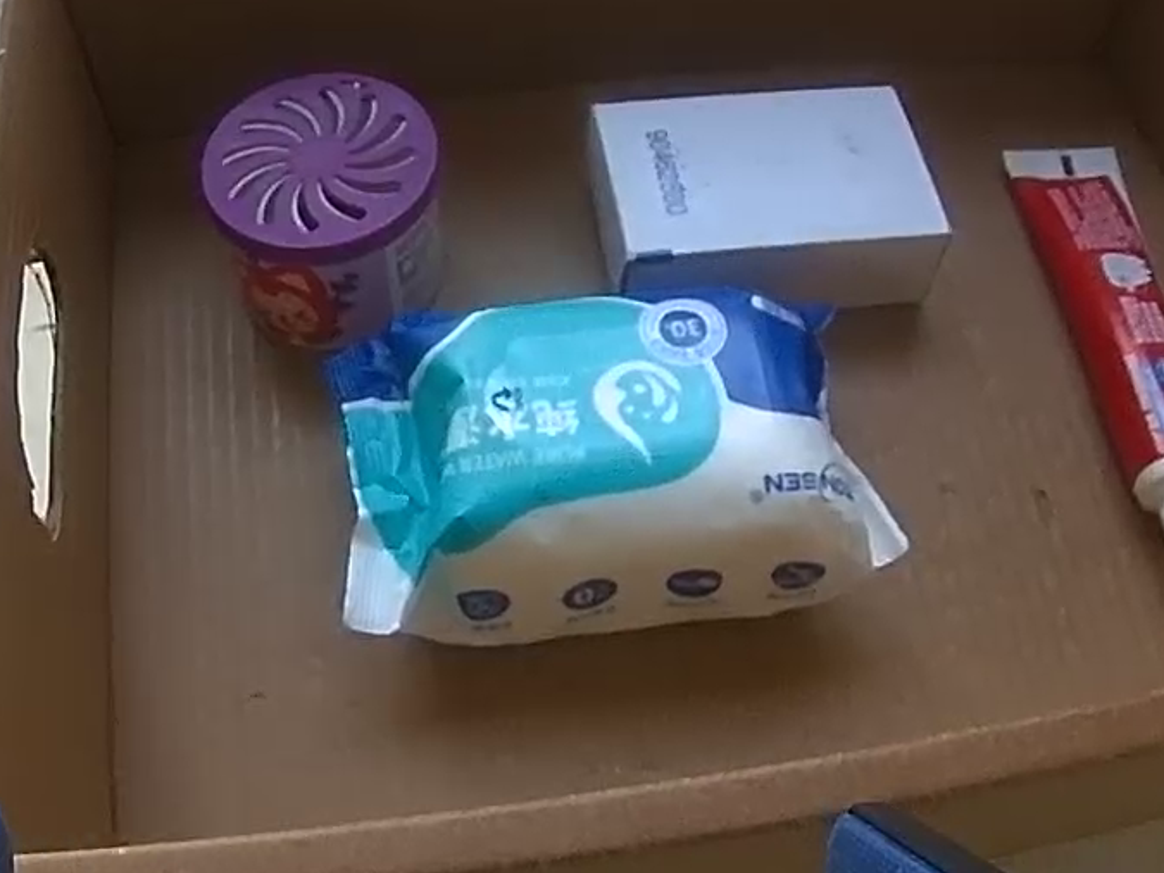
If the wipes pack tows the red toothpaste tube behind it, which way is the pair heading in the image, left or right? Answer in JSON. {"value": "left"}
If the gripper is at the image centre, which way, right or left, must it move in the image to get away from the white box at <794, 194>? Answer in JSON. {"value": "left"}
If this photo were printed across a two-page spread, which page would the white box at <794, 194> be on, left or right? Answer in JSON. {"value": "right"}
